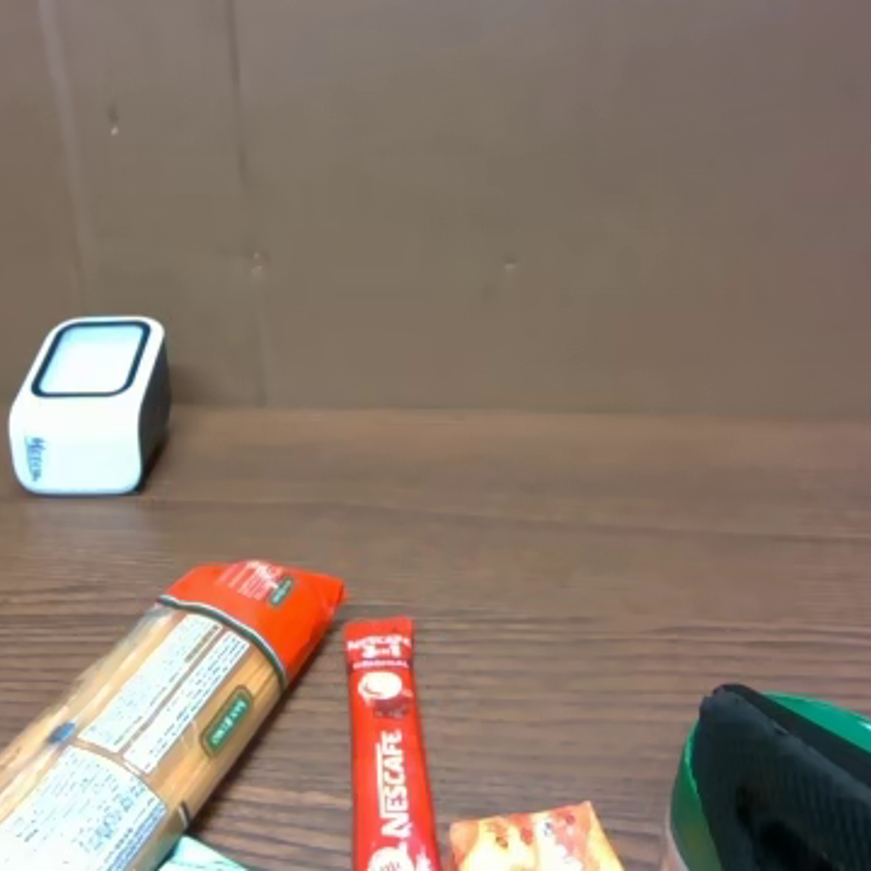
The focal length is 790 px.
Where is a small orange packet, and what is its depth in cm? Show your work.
Pixel: (535, 833)
Edge pixels: (451, 835), (606, 835)
Apparent size = 606 - 451 = 155 px
Physical size ≈ 4.9 cm
Distance = focal length * physical size / apparent size = 790 * 4.9 / 155 = 25.0 cm
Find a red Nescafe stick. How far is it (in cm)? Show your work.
Pixel: (390, 789)
Edge pixels: (352, 746), (422, 743)
Apparent size = sqrt((422 - 352)^2 + (746 - 743)^2) = 70 px
Physical size ≈ 2.8 cm
Distance = focal length * physical size / apparent size = 790 * 2.8 / 70 = 31.6 cm
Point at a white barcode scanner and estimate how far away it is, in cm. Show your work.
Pixel: (95, 397)
Edge pixels: (13, 406), (170, 406)
Apparent size = 170 - 13 = 157 px
Physical size ≈ 10.8 cm
Distance = focal length * physical size / apparent size = 790 * 10.8 / 157 = 54.3 cm
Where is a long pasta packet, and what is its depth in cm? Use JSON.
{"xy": [83, 799], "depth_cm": 26.2}
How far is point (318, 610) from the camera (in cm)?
37.1
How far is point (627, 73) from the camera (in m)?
0.51
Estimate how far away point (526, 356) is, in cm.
60.0
